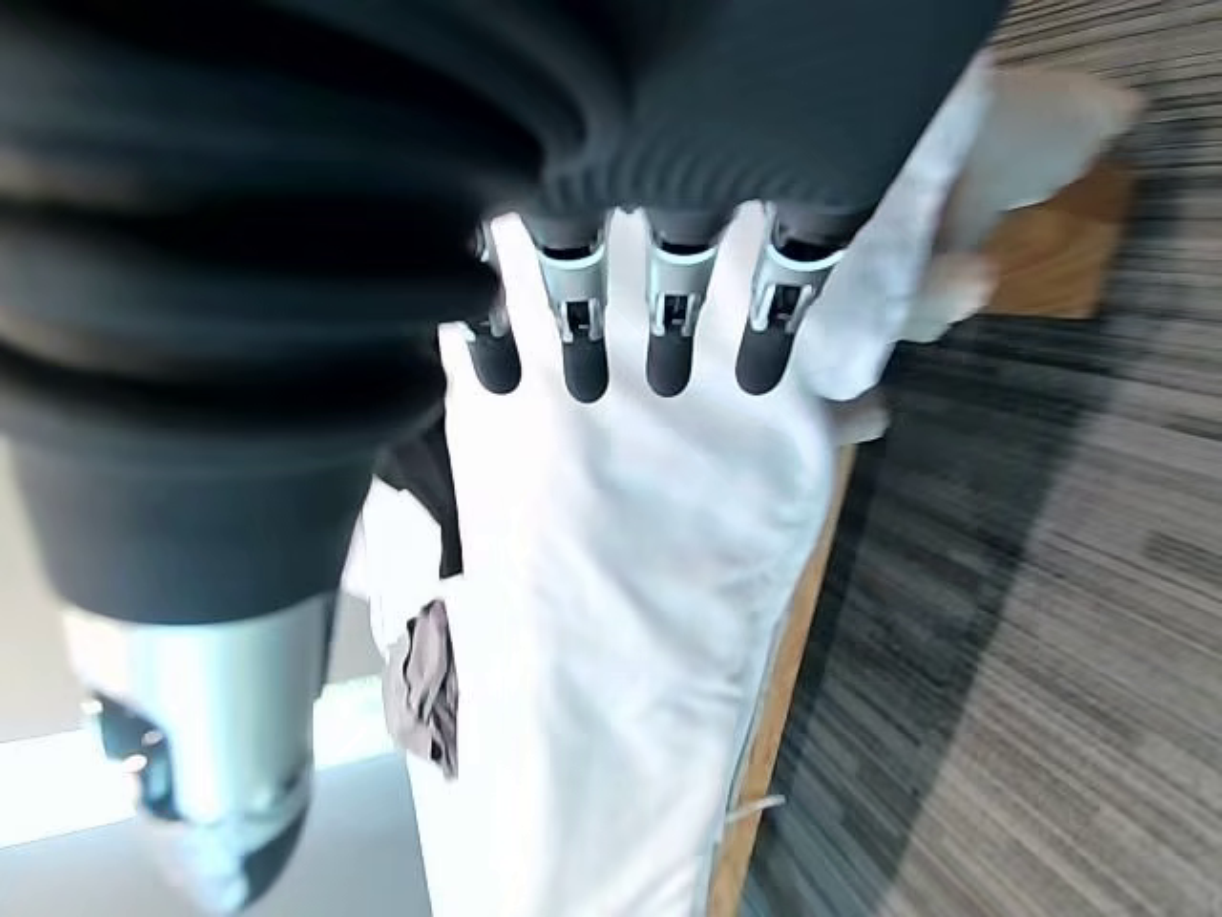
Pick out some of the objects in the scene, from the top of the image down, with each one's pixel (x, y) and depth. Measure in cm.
1. white cloth: [634, 556]; 44.1 cm
2. gray cloth: [421, 679]; 66.6 cm

